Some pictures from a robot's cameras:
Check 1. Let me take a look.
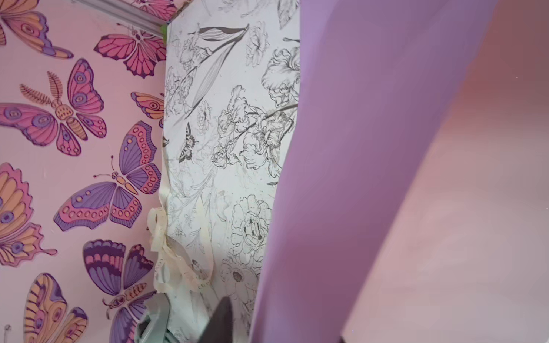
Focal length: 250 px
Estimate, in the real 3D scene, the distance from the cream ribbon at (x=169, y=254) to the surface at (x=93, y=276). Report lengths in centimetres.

21.6

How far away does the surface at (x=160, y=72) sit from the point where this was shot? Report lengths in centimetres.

70.6

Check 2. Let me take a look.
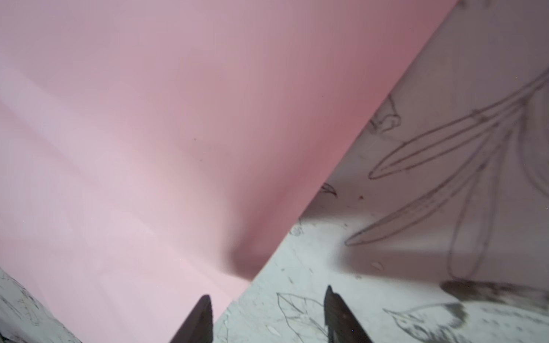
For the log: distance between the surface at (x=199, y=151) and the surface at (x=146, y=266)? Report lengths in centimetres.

9.7

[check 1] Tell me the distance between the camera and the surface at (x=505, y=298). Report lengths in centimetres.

19.0

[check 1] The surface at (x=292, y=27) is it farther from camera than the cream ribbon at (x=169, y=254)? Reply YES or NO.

NO

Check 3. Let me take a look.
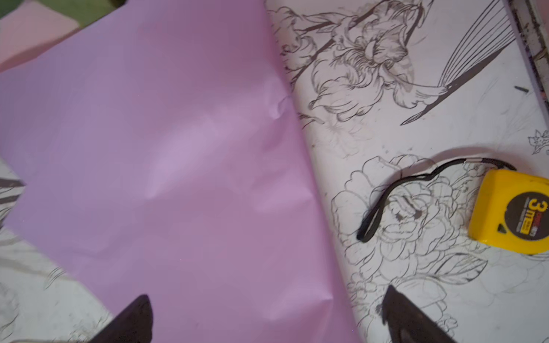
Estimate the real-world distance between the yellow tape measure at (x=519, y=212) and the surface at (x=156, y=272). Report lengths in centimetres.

29.7

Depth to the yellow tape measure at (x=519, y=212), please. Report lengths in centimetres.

19.5

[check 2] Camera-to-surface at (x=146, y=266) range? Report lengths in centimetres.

15.4

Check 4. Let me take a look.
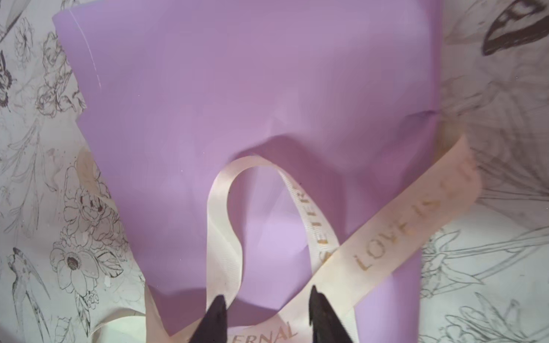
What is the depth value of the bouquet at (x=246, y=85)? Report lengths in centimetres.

14.6

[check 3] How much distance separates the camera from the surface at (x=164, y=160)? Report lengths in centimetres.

22.4

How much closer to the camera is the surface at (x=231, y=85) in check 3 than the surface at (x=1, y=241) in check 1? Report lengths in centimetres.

26.6

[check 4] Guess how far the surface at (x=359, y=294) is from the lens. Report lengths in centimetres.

13.4

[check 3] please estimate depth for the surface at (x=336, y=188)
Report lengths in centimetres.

23.4

